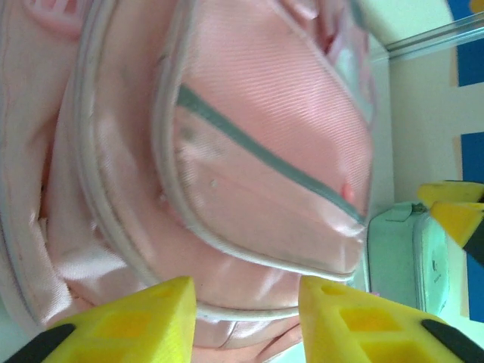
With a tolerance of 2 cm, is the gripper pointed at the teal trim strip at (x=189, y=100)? no
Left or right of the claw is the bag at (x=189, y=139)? left
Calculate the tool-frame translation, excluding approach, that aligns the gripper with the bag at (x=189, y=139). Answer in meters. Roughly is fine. 0.02 m left, then 0.04 m up
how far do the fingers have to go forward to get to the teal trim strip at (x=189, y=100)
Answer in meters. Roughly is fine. about 0.05 m
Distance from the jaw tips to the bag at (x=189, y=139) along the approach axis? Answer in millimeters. about 45 mm
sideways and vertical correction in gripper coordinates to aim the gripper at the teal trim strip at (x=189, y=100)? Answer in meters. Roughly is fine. 0.02 m left, then 0.05 m up
